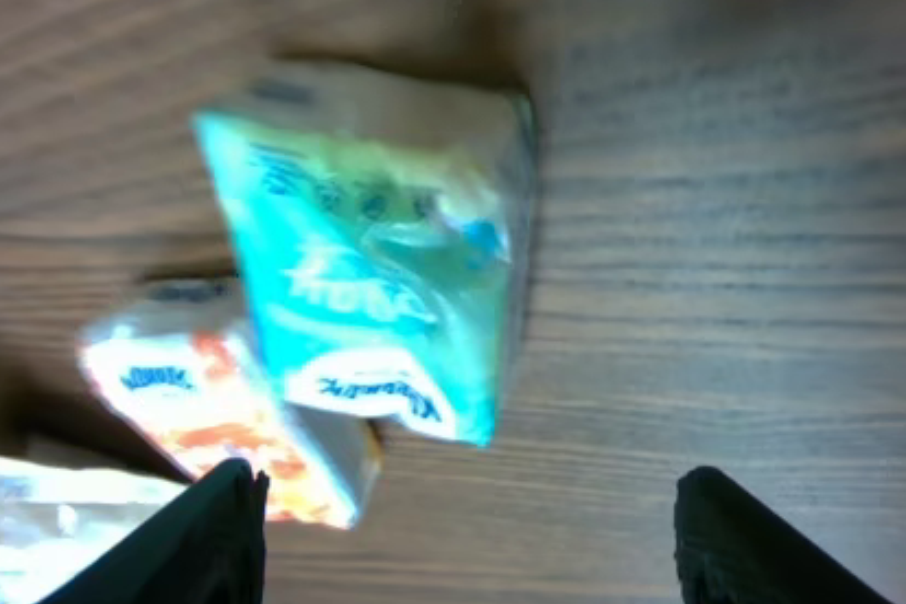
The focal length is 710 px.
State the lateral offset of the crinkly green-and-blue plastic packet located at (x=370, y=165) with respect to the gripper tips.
Should be 18 mm to the left.
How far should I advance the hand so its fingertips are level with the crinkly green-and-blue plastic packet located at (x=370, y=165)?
Looks like 34 mm.
